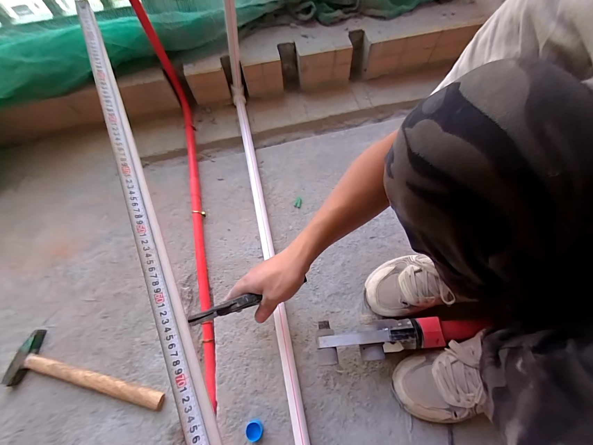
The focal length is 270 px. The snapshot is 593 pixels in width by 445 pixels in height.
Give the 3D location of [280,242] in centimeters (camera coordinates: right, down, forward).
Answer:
(-3.7, 4.7, 64.0)

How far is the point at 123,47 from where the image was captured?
2.028 ft

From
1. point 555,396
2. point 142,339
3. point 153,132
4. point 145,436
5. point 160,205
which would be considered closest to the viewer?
point 555,396

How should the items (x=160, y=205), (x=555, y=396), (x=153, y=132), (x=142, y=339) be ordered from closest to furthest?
(x=555, y=396) < (x=142, y=339) < (x=160, y=205) < (x=153, y=132)

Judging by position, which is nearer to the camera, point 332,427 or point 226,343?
point 332,427

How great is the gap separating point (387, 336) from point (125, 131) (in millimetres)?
540

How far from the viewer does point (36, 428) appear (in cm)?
49.4

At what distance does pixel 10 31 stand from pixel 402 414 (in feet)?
3.559

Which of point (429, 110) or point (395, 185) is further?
point (395, 185)

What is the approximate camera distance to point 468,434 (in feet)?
1.558

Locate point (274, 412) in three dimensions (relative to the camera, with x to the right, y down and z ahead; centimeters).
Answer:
(-4.0, 34.8, 50.1)

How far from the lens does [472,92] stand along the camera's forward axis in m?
0.180

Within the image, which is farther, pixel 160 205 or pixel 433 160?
pixel 160 205

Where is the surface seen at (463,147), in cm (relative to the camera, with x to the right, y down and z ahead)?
(10.5, -4.7, 17.1)

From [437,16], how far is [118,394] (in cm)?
118.3

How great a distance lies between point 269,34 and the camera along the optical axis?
2.455 ft

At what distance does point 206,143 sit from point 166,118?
0.423 feet

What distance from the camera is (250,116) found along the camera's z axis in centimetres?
80.0

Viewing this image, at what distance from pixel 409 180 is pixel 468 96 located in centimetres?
6.4

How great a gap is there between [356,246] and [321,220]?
246 millimetres

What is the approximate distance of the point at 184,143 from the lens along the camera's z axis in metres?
0.750

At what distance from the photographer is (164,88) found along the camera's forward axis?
705 millimetres

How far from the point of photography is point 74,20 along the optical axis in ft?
1.893
